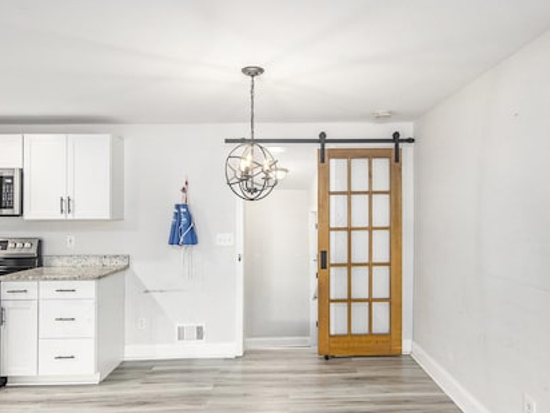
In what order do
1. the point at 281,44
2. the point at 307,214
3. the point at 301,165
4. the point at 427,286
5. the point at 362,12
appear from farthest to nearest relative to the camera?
the point at 307,214 > the point at 301,165 > the point at 427,286 > the point at 281,44 > the point at 362,12

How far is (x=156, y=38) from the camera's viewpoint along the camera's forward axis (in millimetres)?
2275

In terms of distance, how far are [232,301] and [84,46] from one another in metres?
2.70

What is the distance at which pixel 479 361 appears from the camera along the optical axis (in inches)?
112

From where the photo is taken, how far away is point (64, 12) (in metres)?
2.02

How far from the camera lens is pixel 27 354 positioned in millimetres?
3532

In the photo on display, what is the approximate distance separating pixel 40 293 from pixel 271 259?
11.4ft

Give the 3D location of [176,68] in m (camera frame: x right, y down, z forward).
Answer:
(-0.62, -0.87, 2.74)

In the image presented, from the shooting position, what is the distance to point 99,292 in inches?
144

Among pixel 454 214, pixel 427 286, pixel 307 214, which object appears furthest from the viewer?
pixel 307 214

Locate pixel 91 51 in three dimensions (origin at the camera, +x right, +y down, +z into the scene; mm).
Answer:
(-1040, -877, 2466)

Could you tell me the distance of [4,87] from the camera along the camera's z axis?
10.3 feet

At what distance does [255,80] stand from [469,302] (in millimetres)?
2188

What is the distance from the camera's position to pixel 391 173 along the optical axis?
169 inches

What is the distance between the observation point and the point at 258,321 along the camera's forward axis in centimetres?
654

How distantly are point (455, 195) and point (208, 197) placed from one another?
2.31 metres

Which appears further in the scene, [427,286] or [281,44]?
[427,286]

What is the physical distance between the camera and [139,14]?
2.01 m

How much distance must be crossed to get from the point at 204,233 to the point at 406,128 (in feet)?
7.53

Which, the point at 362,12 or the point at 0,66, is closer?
the point at 362,12

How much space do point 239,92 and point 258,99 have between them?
0.25m

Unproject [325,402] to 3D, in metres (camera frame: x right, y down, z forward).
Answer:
(0.38, 1.49, 3.18)

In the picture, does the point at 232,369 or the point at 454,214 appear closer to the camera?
the point at 454,214
